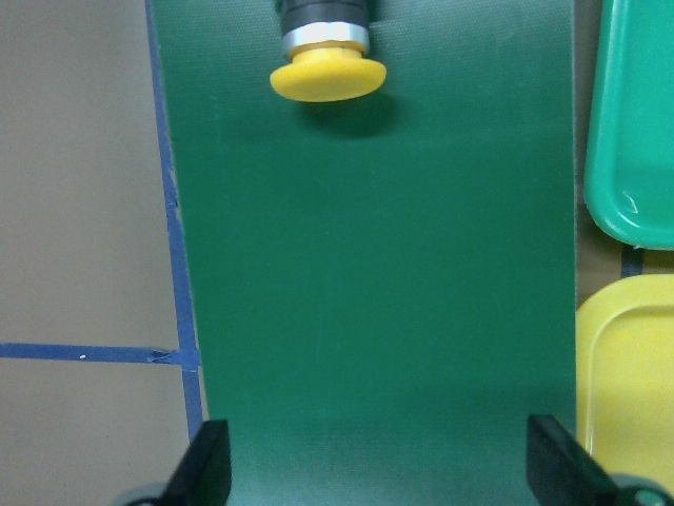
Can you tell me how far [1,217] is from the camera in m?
0.286

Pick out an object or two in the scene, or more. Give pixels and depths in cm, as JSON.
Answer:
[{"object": "yellow button", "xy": [325, 67], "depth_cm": 15.1}, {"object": "belt", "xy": [370, 273], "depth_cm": 18.8}]

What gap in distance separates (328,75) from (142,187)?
0.160m

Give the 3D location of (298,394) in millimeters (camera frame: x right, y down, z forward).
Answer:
(-18, 60, 201)

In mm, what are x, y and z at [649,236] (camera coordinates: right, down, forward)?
(133, -6, 211)

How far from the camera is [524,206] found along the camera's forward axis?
0.576ft

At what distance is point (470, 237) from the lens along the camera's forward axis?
0.180 m

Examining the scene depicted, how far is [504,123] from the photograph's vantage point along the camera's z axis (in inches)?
6.74

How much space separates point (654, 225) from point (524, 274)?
0.080 metres

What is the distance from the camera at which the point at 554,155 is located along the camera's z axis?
0.560ft

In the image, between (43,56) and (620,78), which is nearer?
(620,78)

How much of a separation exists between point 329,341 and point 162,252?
0.426 feet

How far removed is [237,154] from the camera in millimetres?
186

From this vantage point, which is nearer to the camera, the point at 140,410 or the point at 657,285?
the point at 657,285

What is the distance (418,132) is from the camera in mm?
176

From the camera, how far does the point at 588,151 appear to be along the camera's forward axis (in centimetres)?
21.2

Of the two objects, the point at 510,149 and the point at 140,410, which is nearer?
the point at 510,149

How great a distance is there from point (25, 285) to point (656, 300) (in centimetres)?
33.9
